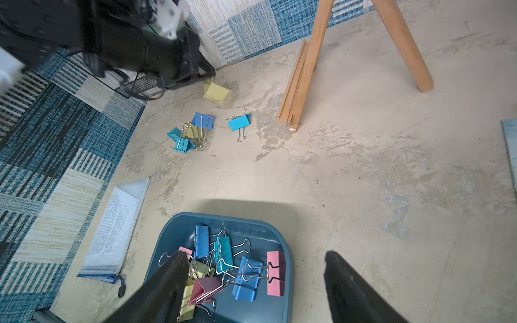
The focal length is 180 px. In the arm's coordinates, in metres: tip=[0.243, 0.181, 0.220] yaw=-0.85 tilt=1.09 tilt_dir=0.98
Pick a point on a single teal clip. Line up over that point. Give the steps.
Single teal clip: pixel (239, 122)
Going straight down, the gripper lands at: (321, 277)
Gap right in the image ≈ -0.135 m
Gap up in the image ≈ 0.300 m
Image right, in the arm's axes = (cos(yaw), sin(yaw)) = (cos(-0.85), sin(-0.85)) = (0.660, -0.751)
Image up, in the arm's axes = (-sin(yaw), cos(yaw)) = (0.751, 0.660)
Move = gap right × image right + gap up × image up = -0.135 × (0.660, -0.751) + 0.300 × (0.751, 0.660) = (0.136, 0.299) m
Goal = tip + move = (0.243, 0.181) + (0.136, 0.299) = (0.379, 0.480) m
Length of the move = √(0.136² + 0.299²) = 0.328 m
Lined up already (within 0.02 m)? 0.328 ≥ 0.02, so no
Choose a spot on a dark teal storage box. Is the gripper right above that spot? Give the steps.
Dark teal storage box: pixel (173, 232)
Going straight down, the gripper lands at: (321, 277)
Gap right in the image ≈ -0.251 m
Gap up in the image ≈ 0.067 m
Image right, in the arm's axes = (cos(yaw), sin(yaw)) = (cos(-0.85), sin(-0.85)) = (0.660, -0.751)
Image up, in the arm's axes = (-sin(yaw), cos(yaw)) = (0.751, 0.660)
Move = gap right × image right + gap up × image up = -0.251 × (0.660, -0.751) + 0.067 × (0.751, 0.660) = (-0.115, 0.233) m
Goal = tip + move = (0.243, 0.181) + (-0.115, 0.233) = (0.128, 0.414) m
Length of the move = √((-0.115)² + 0.233²) = 0.260 m
Lined up (within 0.02 m)? 0.260 ≥ 0.02, so no
